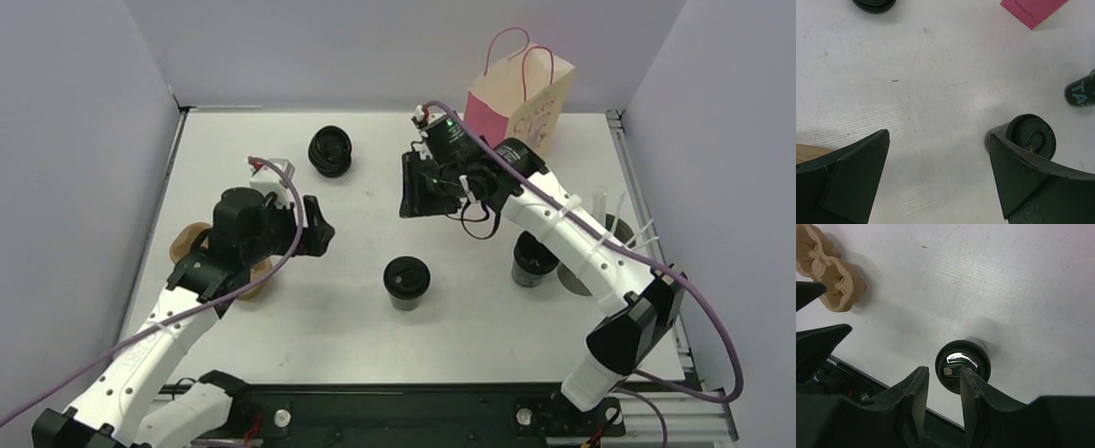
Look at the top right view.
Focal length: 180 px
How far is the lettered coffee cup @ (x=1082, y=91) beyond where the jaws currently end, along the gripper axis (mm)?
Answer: about 225 mm
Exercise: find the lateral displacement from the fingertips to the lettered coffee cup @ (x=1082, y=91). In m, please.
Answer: 0.315 m to the right
